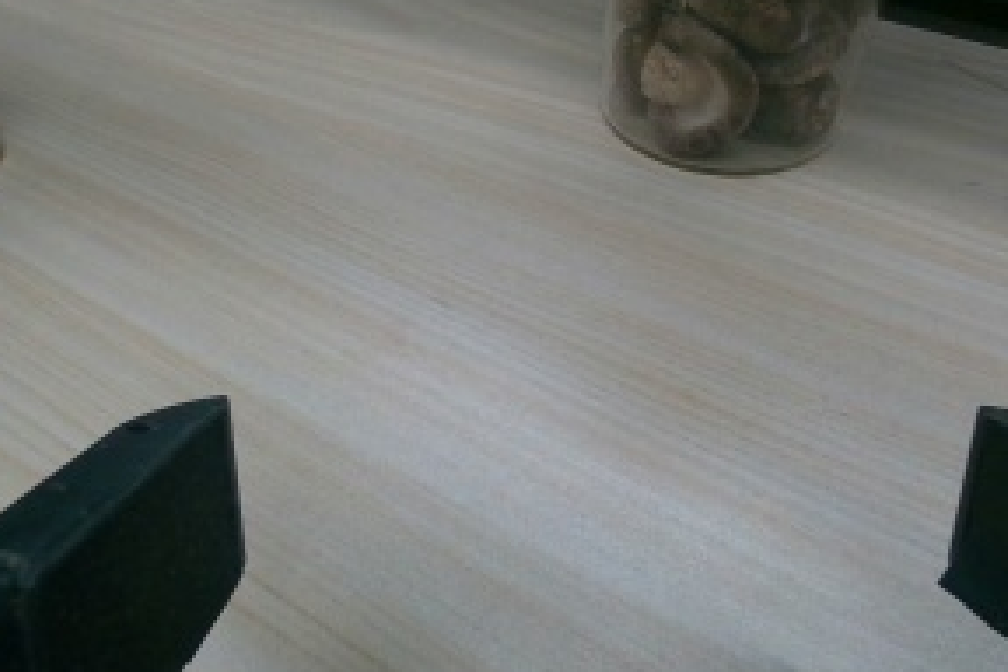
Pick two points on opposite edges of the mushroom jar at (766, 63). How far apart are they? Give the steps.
Actual size ~ 5.9 cm
Edge pixels: (607, 63), (855, 63)
Apparent size = 855 - 607 = 248 px
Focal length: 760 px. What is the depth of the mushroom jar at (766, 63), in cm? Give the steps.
Distance = focal length * actual size / apparent size = 760 * 5.9 / 248 = 18.1 cm
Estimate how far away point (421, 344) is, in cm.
15.4
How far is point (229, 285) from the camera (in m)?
0.166
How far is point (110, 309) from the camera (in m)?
0.162
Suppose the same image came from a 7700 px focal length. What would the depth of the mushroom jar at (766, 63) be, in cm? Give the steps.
Distance = focal length * actual size / apparent size = 7700 * 5.9 / 248 = 183.2 cm
